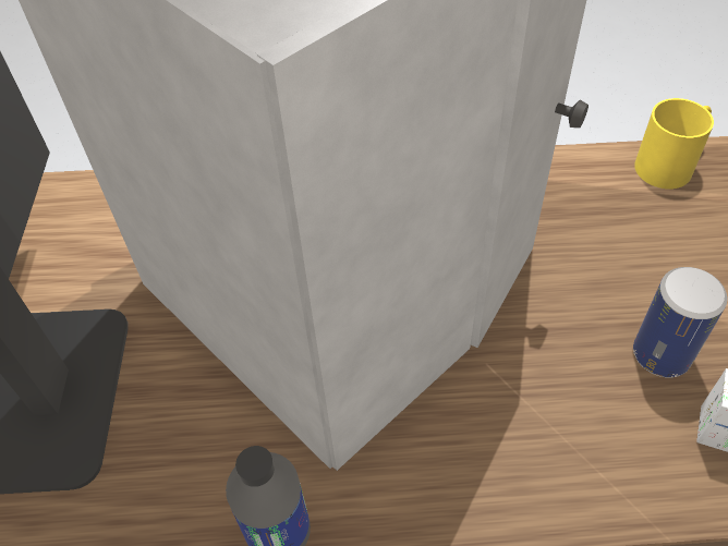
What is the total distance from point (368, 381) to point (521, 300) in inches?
10.93

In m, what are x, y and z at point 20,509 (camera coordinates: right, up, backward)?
(-0.342, -0.236, -0.764)

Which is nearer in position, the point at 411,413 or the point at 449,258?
the point at 449,258

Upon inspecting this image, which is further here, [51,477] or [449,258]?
[51,477]

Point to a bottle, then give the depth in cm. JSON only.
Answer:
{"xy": [268, 505], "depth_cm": 63.1}

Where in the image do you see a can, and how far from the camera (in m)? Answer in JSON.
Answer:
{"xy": [679, 320], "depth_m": 0.745}

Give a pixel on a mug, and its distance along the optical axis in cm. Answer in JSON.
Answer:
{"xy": [670, 150], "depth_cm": 95.5}

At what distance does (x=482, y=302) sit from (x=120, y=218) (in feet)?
1.30

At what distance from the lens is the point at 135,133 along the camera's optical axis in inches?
23.85

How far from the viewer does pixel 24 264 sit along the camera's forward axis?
0.96 metres

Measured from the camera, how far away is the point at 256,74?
1.293ft

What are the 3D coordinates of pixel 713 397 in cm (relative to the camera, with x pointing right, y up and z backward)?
(35.8, -12.7, -75.9)

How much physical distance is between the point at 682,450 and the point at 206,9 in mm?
641

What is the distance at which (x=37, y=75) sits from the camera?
2605 mm

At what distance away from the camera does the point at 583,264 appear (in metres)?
0.93

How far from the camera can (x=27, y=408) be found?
2.701 feet

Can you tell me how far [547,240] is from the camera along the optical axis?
0.95 meters

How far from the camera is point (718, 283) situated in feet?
2.47

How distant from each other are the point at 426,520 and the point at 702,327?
33.6cm
